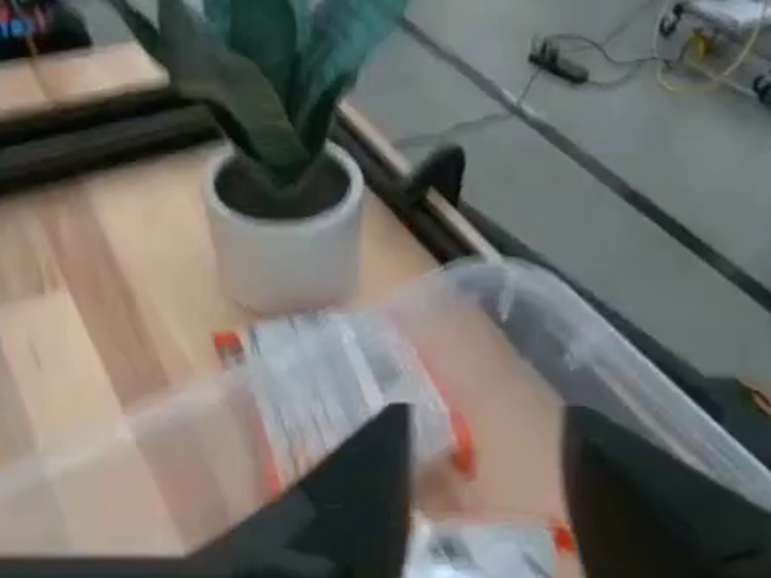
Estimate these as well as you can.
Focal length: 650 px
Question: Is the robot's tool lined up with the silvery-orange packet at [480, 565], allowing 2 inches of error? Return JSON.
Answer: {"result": false}

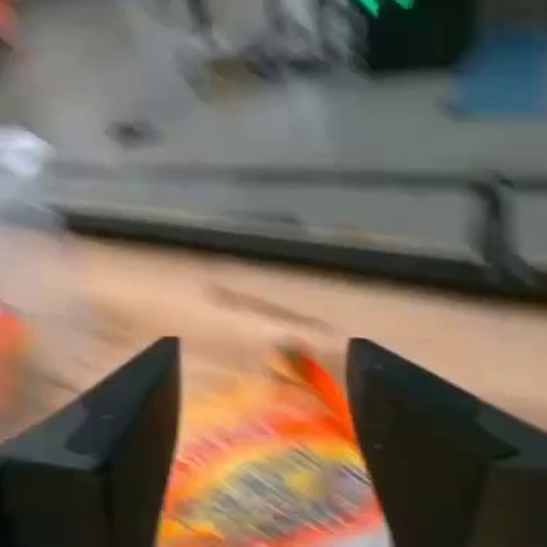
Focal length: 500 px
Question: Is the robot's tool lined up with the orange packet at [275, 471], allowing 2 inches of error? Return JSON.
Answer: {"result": false}

